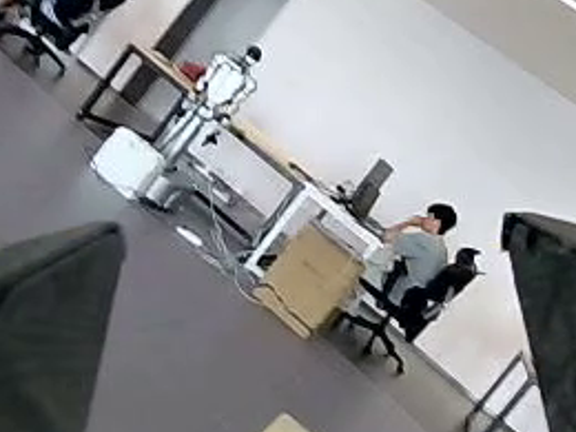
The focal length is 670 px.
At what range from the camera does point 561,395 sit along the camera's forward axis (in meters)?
0.082

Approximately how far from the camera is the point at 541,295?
0.087m

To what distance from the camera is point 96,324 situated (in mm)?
95

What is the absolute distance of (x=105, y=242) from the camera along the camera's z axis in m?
0.096

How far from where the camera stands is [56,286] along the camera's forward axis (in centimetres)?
8.2

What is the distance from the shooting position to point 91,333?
93 millimetres
